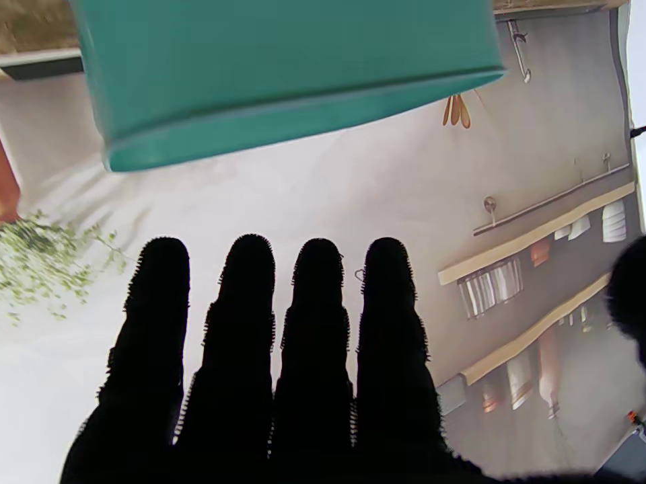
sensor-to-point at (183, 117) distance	13.6 centimeters
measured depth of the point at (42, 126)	40.6 centimeters
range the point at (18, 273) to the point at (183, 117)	41.5 centimeters
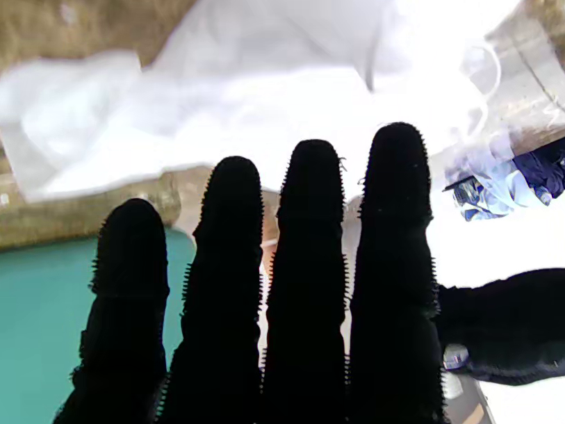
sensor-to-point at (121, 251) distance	10.3 centimeters
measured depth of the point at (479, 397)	108.5 centimeters
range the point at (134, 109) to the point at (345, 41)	7.7 centimeters
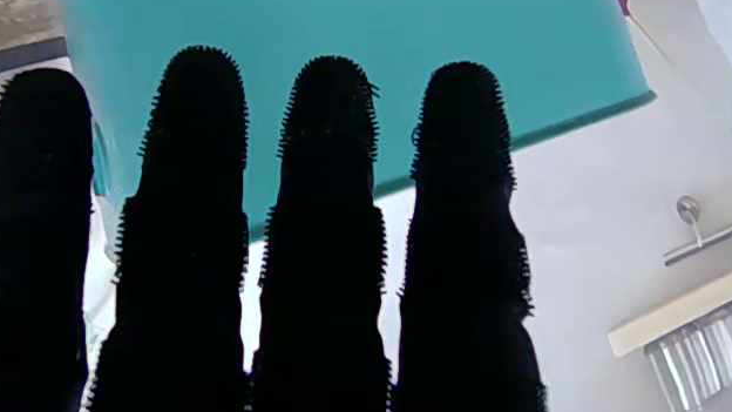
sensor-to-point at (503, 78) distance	24.5 centimeters
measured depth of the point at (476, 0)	24.4 centimeters
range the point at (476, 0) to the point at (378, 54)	5.0 centimeters
